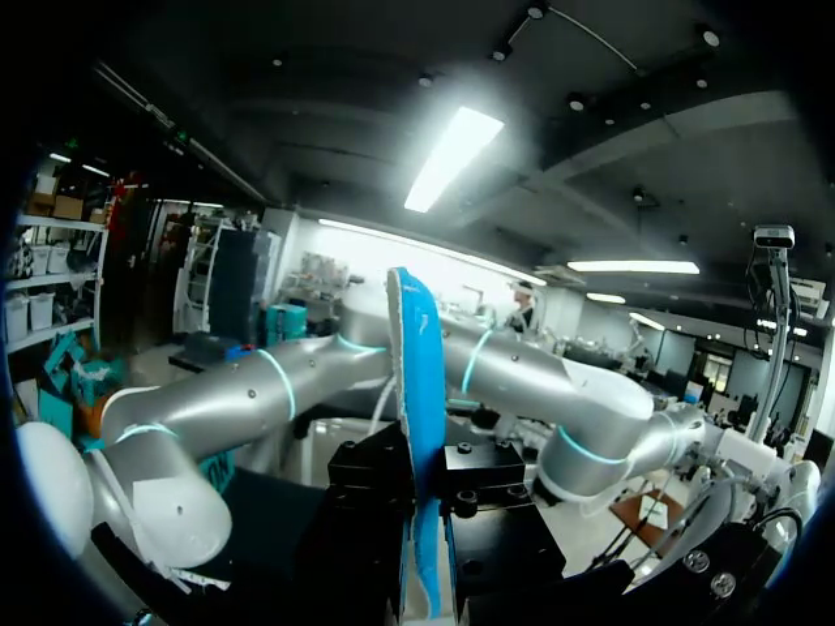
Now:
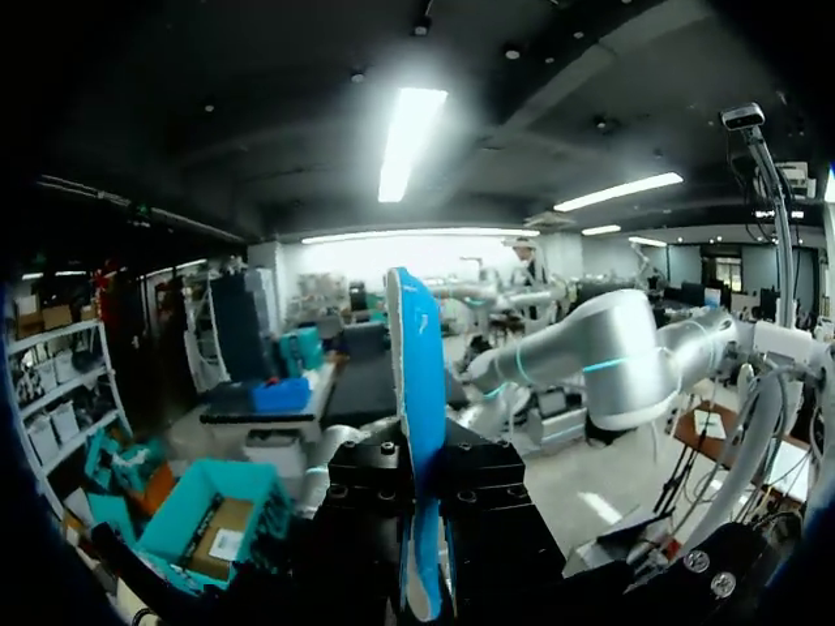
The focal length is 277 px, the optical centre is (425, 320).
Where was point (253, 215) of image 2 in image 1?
[282, 180]
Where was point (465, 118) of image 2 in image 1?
[511, 153]
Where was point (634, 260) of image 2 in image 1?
[629, 335]
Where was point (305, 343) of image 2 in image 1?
[291, 320]
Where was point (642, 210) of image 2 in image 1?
[651, 290]
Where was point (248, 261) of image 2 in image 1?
[262, 222]
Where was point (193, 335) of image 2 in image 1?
[187, 275]
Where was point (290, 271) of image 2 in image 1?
[298, 246]
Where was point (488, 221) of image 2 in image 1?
[501, 257]
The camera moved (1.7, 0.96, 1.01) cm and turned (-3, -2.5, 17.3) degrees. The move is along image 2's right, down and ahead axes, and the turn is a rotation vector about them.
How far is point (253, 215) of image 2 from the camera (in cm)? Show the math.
Same point in image 1: (282, 180)
Lens distortion: too large to triangulate
Depth ≈ 403.4 cm
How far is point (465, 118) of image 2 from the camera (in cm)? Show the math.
Same point in image 1: (511, 153)
Lens distortion: too large to triangulate
Depth ≈ 208.9 cm
